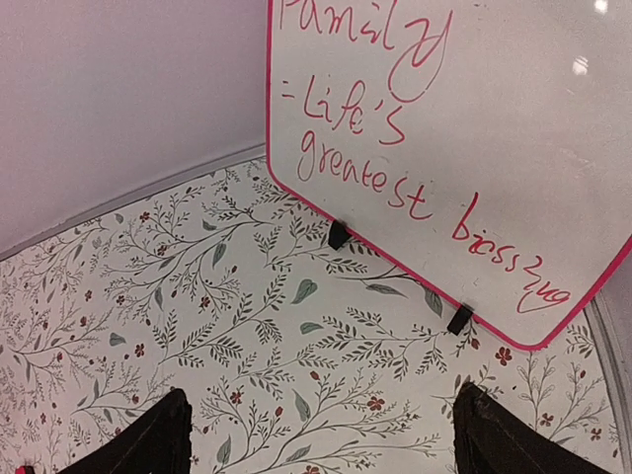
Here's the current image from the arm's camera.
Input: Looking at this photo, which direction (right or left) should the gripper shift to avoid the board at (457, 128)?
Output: left
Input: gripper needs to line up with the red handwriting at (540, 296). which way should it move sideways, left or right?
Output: right
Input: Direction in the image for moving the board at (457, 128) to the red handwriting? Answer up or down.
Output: down
